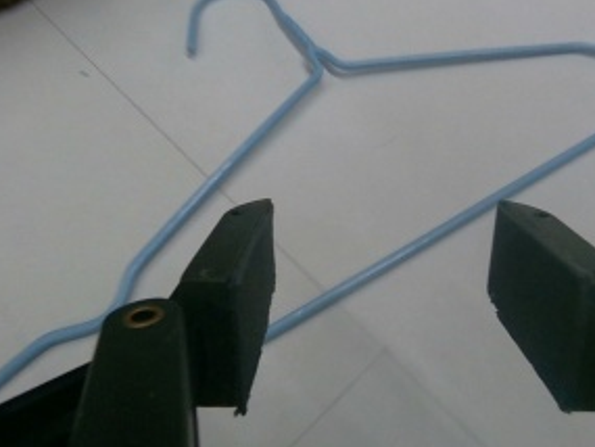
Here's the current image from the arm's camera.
What's the length of the vector from the spot at [443, 230] to the surface at [533, 400]? Roughly is fine. Around 7 cm.
Estimate how far from the lens the surface at [289, 297] is. Roughly is fine. Around 17 cm.
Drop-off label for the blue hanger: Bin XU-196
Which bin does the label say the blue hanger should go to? The label says it should go to Bin XU-196.
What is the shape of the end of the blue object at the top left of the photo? It is curved into a hook.
Is the surface at [533, 400] at less than 28 cm from the camera? Yes.
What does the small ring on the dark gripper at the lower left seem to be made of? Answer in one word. Metal
Estimate depth: the spot at [443, 230]. Roughly is fine. Around 18 cm.
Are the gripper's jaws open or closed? The gripper's jaws are open, with a gap between them.
